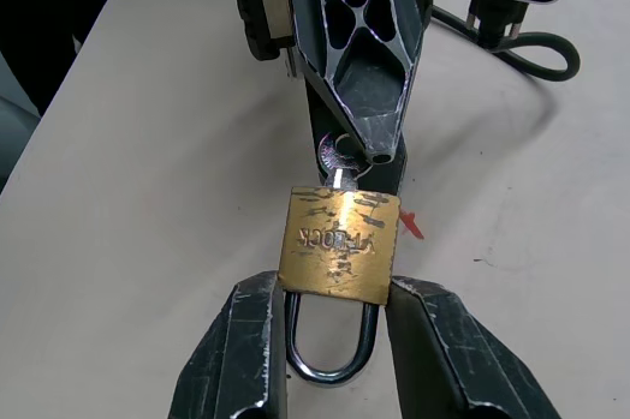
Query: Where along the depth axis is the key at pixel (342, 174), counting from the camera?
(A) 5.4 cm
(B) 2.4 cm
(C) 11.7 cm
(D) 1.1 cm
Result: (C)
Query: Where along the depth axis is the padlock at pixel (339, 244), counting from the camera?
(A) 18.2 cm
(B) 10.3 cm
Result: (B)
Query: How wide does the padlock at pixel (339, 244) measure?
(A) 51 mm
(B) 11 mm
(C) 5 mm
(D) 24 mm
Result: (D)
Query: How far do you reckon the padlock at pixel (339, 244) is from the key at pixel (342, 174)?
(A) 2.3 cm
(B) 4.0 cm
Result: (A)
